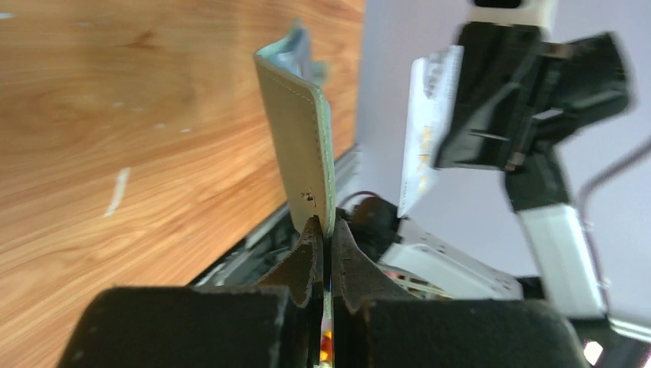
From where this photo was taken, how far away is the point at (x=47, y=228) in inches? The camera is 7.1 inches from the point at (x=47, y=228).
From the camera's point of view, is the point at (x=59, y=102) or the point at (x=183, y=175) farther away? That's the point at (x=183, y=175).
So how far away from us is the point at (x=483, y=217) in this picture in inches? Close to 29.6 inches.
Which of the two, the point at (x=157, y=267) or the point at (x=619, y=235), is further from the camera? I'd go with the point at (x=619, y=235).
